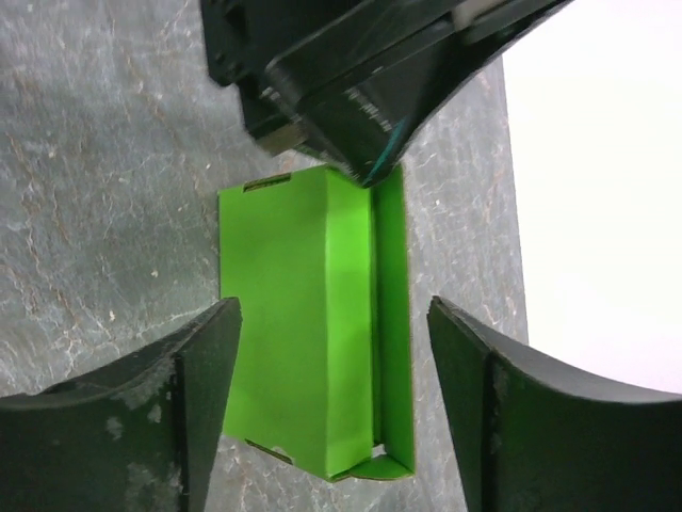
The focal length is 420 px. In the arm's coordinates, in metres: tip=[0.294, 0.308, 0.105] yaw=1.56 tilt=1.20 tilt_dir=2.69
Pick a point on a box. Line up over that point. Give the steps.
Box: pixel (313, 251)
Spot straight below the gripper: (198, 308)
Offset right in the picture ≈ 0.009 m
Offset up in the picture ≈ 0.023 m
Picture right, in the arm's axes = (cos(yaw), sin(yaw)) = (cos(1.56), sin(1.56)) = (0.011, 1.000)
Picture up, in the arm's axes = (-sin(yaw), cos(yaw)) = (-1.000, 0.011)
Move = offset right × picture right + offset up × picture up = 0.009 × (0.011, 1.000) + 0.023 × (-1.000, 0.011) = (-0.023, 0.009) m
New position = tip + move = (0.294, 0.308) + (-0.023, 0.009) = (0.271, 0.317) m
Length of the move = √((-0.023)² + 0.009²) = 0.025 m
Already lined up (within 0.02 m)? 0.025 ≥ 0.02, so no
